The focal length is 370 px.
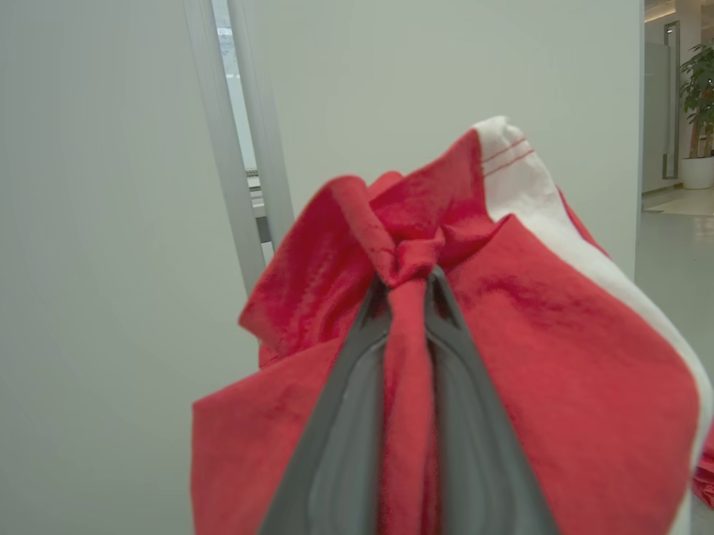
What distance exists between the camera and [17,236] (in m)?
0.414

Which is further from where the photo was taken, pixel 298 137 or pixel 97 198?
pixel 298 137

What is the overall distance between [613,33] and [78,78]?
44.50 inches

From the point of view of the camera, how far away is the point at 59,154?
42.0 centimetres

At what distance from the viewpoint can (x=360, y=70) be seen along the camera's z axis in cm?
56.6

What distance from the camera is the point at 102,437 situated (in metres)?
0.480

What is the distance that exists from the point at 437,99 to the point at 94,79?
0.499m

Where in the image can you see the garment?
(553, 357)

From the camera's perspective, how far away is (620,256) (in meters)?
0.936

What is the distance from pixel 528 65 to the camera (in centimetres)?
72.0

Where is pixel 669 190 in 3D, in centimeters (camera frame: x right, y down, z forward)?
(367.7, -90.6, 380.1)

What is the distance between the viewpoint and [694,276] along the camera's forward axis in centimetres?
196.0

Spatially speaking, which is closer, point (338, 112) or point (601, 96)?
point (338, 112)

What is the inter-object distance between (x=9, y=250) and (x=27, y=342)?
0.343ft

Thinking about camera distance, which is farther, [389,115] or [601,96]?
[601,96]

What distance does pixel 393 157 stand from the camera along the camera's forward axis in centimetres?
61.0

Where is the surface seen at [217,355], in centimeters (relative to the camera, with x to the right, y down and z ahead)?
(-19.0, 12.1, 52.4)

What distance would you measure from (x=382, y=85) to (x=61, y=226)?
0.477 m
